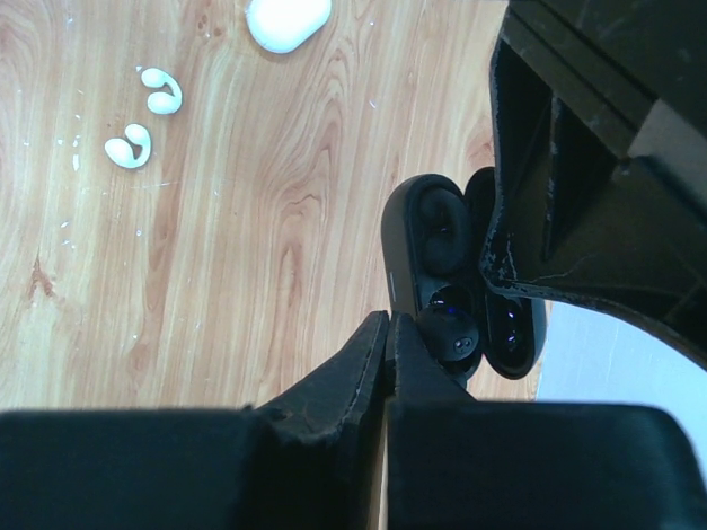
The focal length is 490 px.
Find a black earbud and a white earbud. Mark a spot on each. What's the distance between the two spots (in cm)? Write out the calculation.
Black earbud: pixel (444, 214), depth: about 14.9 cm
White earbud: pixel (120, 152), depth: about 29.6 cm
Offset across the image: about 19.6 cm
Depth offset = 29.6 - 14.9 = 14.7 cm
Total distance = sqrt(offset across the image^2 + depth offset^2) = sqrt(19.6^2 + 14.7^2) = 24.5 cm
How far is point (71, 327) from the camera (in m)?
0.300
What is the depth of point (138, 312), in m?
0.321
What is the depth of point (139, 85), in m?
0.305
